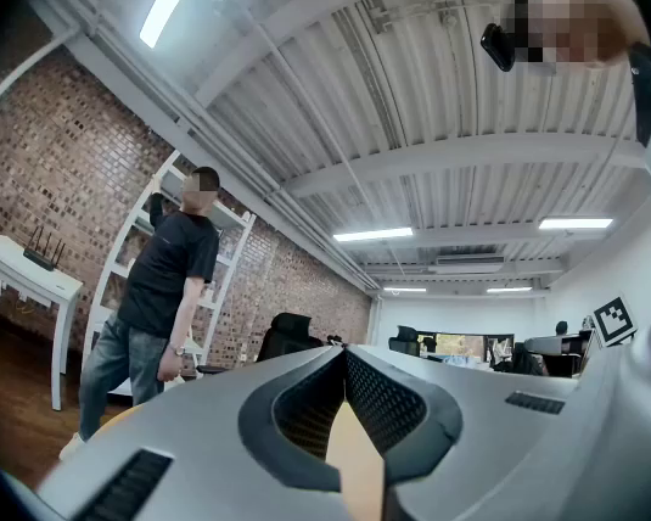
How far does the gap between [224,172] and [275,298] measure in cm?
196.2

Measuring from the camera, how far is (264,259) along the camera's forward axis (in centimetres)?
273.5

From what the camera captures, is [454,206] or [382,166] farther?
[454,206]

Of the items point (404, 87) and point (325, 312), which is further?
point (325, 312)

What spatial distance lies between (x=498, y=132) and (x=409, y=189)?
4.026ft

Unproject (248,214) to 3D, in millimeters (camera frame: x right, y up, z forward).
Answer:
(-765, 445, 1748)

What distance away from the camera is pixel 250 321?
2.472m

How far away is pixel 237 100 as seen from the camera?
4.906ft

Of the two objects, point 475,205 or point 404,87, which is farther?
point 475,205

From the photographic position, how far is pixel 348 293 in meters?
5.005

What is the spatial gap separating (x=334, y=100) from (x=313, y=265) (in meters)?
2.855

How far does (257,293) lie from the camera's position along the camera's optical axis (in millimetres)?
2609

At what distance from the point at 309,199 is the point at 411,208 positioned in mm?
1603

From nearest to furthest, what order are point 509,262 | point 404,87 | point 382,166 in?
point 404,87
point 382,166
point 509,262

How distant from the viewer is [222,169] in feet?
6.771

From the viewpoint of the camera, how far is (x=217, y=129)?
4.846ft

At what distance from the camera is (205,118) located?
136.1 centimetres

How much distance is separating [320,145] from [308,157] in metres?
0.288

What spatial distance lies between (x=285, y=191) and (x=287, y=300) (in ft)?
5.806

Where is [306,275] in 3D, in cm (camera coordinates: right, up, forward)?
(-37.5, -29.2, 353.4)

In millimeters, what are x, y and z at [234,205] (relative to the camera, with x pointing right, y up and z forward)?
(-1237, 731, 2317)

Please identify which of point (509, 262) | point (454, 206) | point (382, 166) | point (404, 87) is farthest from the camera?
point (509, 262)

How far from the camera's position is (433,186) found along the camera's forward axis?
1.971 meters
